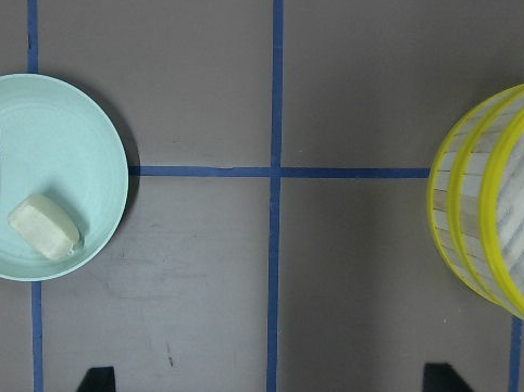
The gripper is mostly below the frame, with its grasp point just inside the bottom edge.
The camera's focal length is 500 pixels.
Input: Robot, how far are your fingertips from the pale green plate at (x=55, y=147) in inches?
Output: 15.8 inches
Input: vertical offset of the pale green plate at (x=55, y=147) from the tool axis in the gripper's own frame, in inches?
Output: up by 2.8 inches
